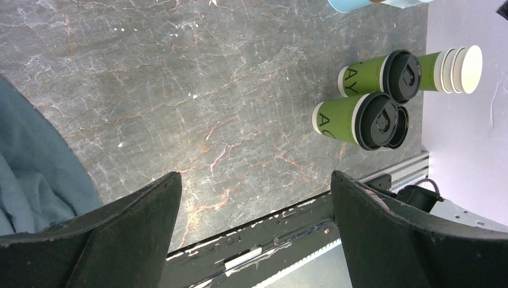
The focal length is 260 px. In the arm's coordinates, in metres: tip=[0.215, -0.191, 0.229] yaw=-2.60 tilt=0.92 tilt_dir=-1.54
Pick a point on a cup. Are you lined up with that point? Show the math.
Cup: at (355, 119)
Spot straight below the gripper: (162, 142)
Gap right in the image ≈ 0.253 m
Gap up in the image ≈ 0.026 m
Image right, in the arm's axes = (cos(yaw), sin(yaw)) = (cos(-2.60), sin(-2.60)) = (-0.857, -0.516)
Image up, in the arm's axes = (-sin(yaw), cos(yaw)) = (0.516, -0.857)
Move = gap right × image right + gap up × image up = 0.253 × (-0.857, -0.516) + 0.026 × (0.516, -0.857) = (-0.203, -0.153) m
New position = tip + move = (0.215, -0.191) + (-0.203, -0.153) = (0.012, -0.344) m
Length of the move = √((-0.203)² + (-0.153)²) = 0.254 m
Lined up (within 0.02 m)? 0.254 ≥ 0.02, so no
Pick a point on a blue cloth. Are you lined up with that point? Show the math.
Blue cloth: at (48, 194)
Spot straight below the gripper: (162, 142)
Gap right in the image ≈ -0.116 m
Gap up in the image ≈ -0.038 m
Image right, in the arm's axes = (cos(yaw), sin(yaw)) = (cos(-2.60), sin(-2.60)) = (-0.857, -0.516)
Image up, in the arm's axes = (-sin(yaw), cos(yaw)) = (0.516, -0.857)
Move = gap right × image right + gap up × image up = -0.116 × (-0.857, -0.516) + (-0.038) × (0.516, -0.857) = (0.080, 0.092) m
New position = tip + move = (0.215, -0.191) + (0.080, 0.092) = (0.295, -0.099) m
Length of the move = √(0.080² + 0.092²) = 0.122 m
Lined up (within 0.02 m)? 0.122 ≥ 0.02, so no
